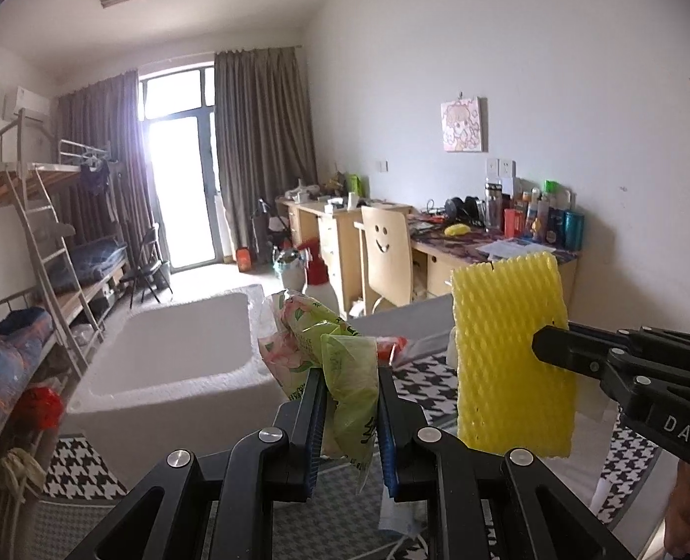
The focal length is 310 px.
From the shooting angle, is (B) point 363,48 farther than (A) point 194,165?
No

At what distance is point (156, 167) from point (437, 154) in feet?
10.485

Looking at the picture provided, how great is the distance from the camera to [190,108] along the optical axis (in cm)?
296.0

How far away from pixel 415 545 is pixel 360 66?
9.242ft

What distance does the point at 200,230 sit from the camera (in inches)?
136.72

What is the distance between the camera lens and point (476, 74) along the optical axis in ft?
3.871

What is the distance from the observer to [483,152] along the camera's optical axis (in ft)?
4.360

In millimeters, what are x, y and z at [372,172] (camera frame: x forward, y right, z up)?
(2392, 227, 881)

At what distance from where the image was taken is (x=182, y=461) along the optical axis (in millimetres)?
60

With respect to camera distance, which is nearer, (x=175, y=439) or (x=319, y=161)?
(x=175, y=439)

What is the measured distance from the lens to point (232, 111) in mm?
3047

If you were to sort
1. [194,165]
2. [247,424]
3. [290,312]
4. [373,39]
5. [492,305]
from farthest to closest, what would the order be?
[194,165], [373,39], [247,424], [492,305], [290,312]

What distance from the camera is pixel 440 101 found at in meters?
1.478

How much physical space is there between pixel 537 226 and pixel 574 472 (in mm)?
1051

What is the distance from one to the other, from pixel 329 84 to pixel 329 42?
49.5 centimetres

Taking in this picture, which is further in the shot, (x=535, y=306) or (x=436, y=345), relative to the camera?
(x=436, y=345)

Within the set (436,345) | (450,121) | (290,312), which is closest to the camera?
(290,312)

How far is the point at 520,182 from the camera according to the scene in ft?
3.837

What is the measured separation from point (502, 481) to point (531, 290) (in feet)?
0.362

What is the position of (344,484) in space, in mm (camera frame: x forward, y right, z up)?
(250, -1, -199)

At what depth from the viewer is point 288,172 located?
11.709 feet

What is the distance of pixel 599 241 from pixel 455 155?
92.1 centimetres

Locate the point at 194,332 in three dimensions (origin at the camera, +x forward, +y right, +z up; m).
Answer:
(0.299, -0.163, -0.055)
